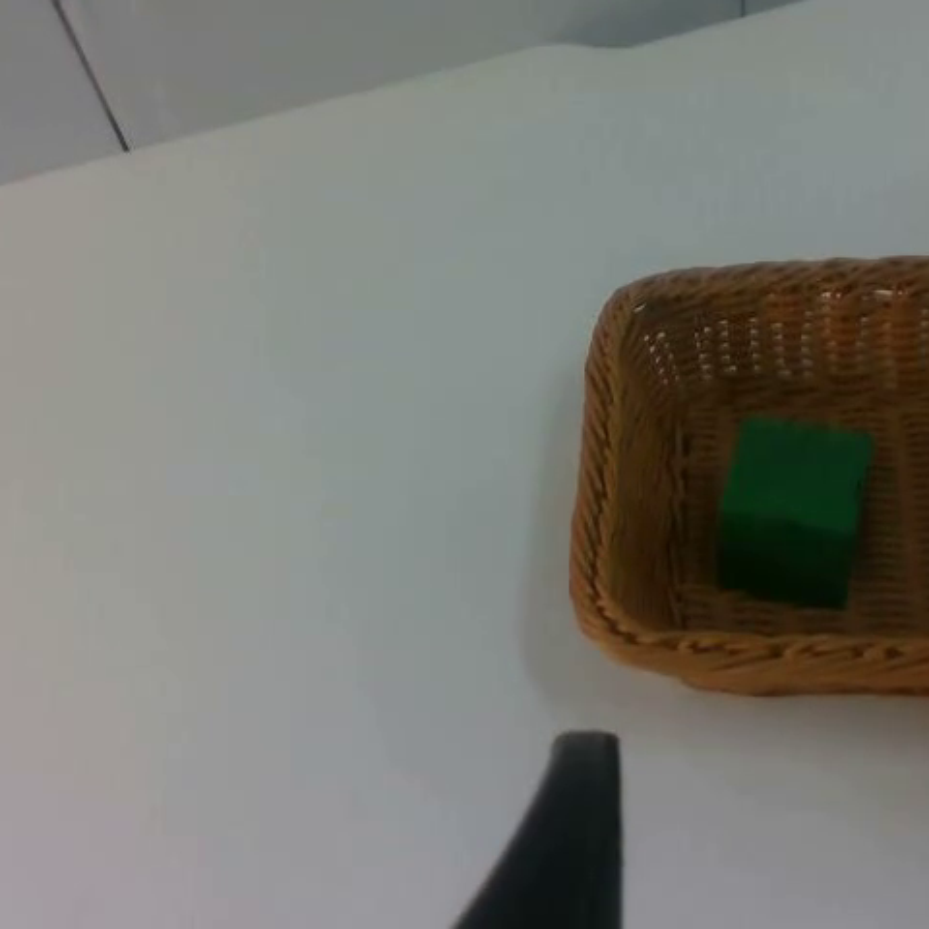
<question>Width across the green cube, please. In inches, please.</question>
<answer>2.0in</answer>
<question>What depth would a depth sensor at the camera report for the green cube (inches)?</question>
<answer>16.5in</answer>
